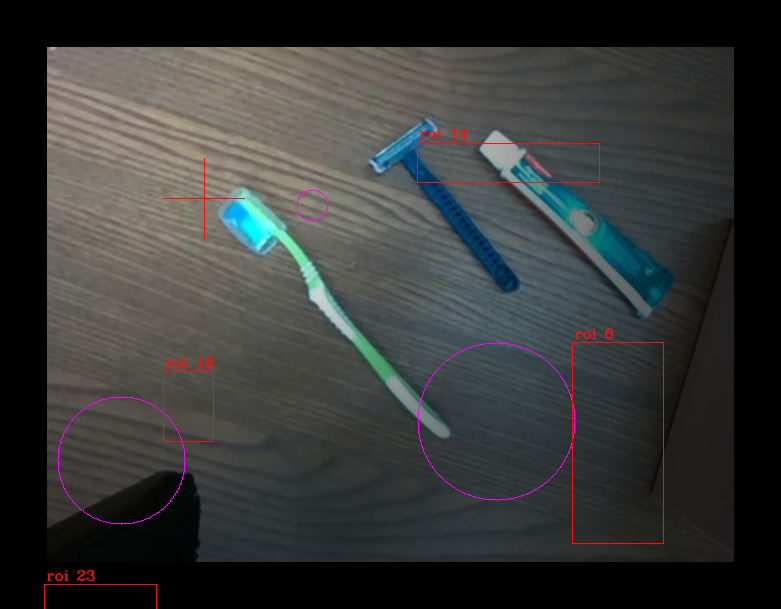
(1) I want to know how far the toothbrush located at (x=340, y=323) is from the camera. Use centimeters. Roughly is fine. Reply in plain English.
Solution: In this image, the depth of the toothbrush located at (x=340, y=323) is roughly 35 centimeters.
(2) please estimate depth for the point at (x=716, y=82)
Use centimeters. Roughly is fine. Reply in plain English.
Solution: Seen from the camera, the point at (x=716, y=82) lies at a depth of 36 centimeters.
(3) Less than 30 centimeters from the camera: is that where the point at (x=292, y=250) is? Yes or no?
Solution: No
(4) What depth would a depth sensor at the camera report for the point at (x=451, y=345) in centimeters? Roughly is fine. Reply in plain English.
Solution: The point at (x=451, y=345) has a depth from the camera of 36 centimeters.
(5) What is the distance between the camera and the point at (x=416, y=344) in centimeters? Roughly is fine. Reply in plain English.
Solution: The picture puts the point at (x=416, y=344) at a depth of 36 centimeters.
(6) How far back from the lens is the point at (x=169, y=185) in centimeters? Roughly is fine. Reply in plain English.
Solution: The estimated depth of the point at (x=169, y=185) from the camera is 37 centimeters.
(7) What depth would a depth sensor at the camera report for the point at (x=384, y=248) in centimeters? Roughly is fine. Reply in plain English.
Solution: In this image, the depth of the point at (x=384, y=248) is roughly 36 centimeters.
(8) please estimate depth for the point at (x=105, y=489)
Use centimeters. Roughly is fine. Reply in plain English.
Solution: The distance from the camera to the point at (x=105, y=489) comes out to 37 centimeters.
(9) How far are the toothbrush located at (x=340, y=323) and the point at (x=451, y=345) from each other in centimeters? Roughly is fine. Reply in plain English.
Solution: As the crow flies, the toothbrush located at (x=340, y=323) to the point at (x=451, y=345) is 7 centimeters.
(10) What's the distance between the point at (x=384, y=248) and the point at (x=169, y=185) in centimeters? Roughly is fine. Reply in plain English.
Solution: Straight-line distance, the point at (x=384, y=248) to the point at (x=169, y=185): 13 centimeters.
